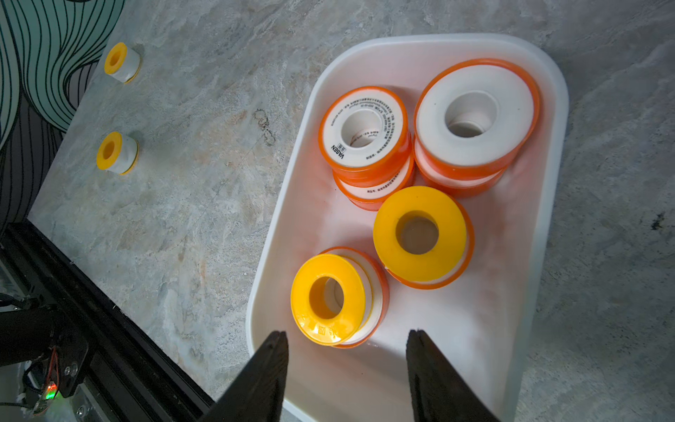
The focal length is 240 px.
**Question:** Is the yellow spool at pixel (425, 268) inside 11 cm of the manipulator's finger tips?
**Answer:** yes

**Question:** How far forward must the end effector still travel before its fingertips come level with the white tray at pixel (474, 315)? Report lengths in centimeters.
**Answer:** 6.0 cm in the pointing direction.

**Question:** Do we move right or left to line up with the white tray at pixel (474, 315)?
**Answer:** Right.

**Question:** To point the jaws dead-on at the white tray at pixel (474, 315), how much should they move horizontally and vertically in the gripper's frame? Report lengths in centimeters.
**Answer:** It's 9.5 cm right and 5.5 cm down in the gripper's frame.

